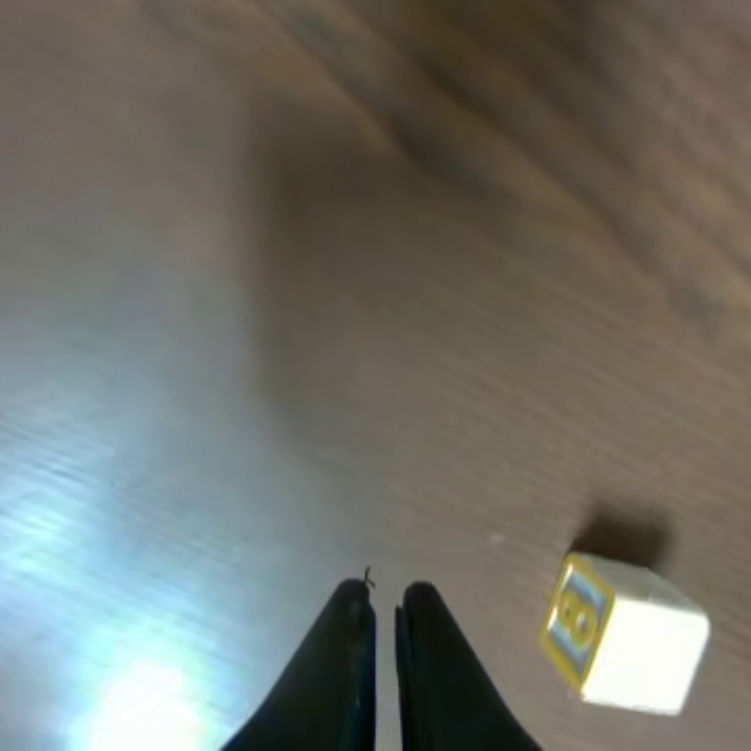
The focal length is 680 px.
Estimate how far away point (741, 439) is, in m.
0.210
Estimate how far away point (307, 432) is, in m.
0.181
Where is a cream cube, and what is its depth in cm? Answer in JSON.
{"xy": [631, 631], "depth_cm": 17.6}
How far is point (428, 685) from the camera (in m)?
0.064
